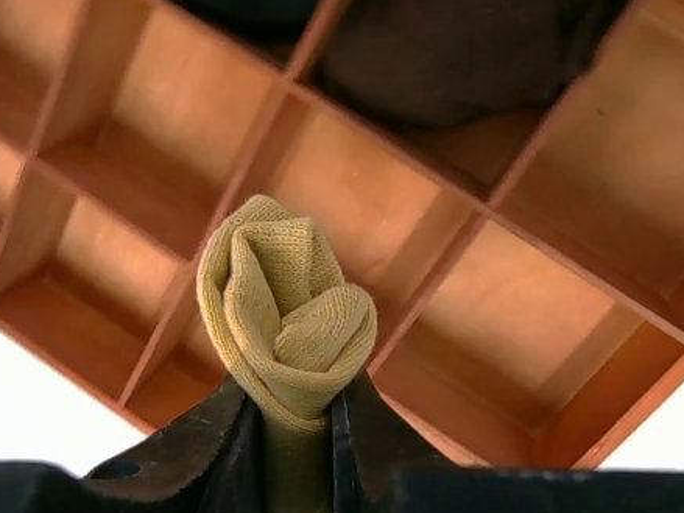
Find the distance between the spot at (544, 69) and the camera. roughly 19.8 centimeters
please estimate depth for the spot at (162, 61) roughly 27.3 centimeters
How far is the spot at (447, 253) from where the picture was taken? roughly 23.0 centimeters
which is deeper the spot at (251, 437) or the spot at (611, 314) the spot at (611, 314)
Is the spot at (214, 485) at less than 17 centimeters from the camera? Reply YES or NO. YES
please estimate depth for the spot at (165, 345) roughly 28.5 centimeters
